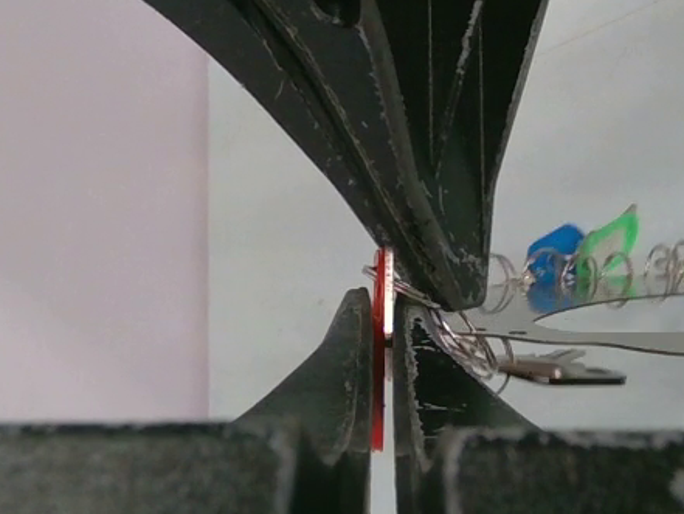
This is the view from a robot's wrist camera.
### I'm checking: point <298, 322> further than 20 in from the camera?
yes

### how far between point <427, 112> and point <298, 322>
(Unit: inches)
19.6

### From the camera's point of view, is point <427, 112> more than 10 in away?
no

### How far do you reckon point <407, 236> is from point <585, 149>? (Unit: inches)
11.7

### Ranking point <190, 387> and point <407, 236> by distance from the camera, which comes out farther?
point <190, 387>

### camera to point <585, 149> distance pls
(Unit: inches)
15.6

